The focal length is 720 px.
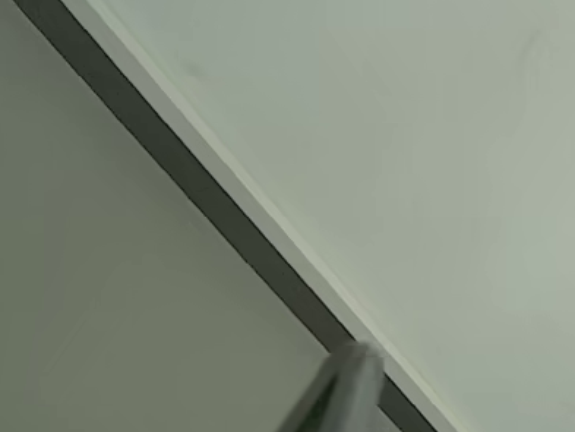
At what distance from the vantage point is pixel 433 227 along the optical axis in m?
0.679

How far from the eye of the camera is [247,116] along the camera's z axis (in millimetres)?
704

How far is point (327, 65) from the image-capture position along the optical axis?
2.125 feet

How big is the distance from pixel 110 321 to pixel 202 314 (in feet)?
0.305

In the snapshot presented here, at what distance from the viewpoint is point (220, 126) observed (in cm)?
72.3

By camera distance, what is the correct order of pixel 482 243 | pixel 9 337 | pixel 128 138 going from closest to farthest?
1. pixel 9 337
2. pixel 482 243
3. pixel 128 138

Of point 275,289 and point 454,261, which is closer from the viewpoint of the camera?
point 454,261

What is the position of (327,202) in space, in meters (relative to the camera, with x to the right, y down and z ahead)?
(0.039, -0.013, 0.716)

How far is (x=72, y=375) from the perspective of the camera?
0.606 metres

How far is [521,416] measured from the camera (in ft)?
2.463

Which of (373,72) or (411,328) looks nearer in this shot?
(373,72)

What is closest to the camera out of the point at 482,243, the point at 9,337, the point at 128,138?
the point at 9,337

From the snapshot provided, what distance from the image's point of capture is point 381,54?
62.1 cm

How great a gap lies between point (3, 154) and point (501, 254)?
42.3 cm

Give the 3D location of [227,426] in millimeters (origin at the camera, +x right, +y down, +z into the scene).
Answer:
(-54, 192, 674)

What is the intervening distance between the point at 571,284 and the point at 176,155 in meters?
0.398

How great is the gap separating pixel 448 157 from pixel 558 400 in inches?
11.84

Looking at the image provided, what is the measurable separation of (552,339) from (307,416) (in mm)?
654

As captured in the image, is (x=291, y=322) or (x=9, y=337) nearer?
(x=9, y=337)

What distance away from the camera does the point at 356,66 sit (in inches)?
25.04

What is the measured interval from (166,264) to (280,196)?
0.400 ft

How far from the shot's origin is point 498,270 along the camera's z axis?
672 millimetres

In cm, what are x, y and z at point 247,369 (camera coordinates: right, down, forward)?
(-3.8, 15.0, 72.2)
